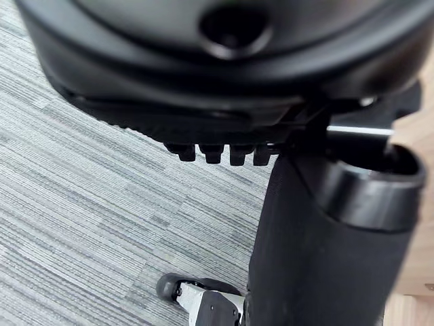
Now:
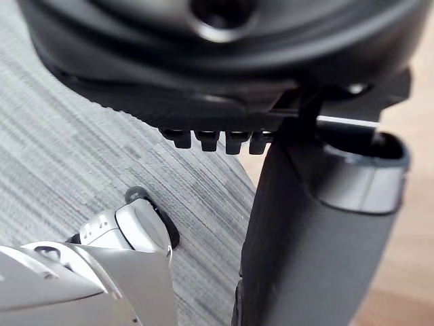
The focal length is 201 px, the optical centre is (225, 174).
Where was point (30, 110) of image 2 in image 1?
[52, 212]
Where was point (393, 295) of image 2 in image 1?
out of view
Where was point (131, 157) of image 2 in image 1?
[160, 227]
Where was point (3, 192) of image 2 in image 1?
[42, 307]
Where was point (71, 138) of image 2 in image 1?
[97, 227]
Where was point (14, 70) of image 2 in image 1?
[29, 177]
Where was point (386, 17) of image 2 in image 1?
moved
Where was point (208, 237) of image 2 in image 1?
hidden
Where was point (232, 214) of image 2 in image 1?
hidden
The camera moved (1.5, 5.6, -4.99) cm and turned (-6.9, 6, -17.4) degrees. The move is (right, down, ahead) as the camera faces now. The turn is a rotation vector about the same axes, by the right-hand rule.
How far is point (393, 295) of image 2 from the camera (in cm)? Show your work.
Match in image 1: out of view, so can't triangulate
Depth ≈ 40.8 cm
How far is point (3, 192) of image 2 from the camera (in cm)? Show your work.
Match in image 1: (42, 307)
Lens distortion: too large to triangulate
Depth ≈ 42.5 cm
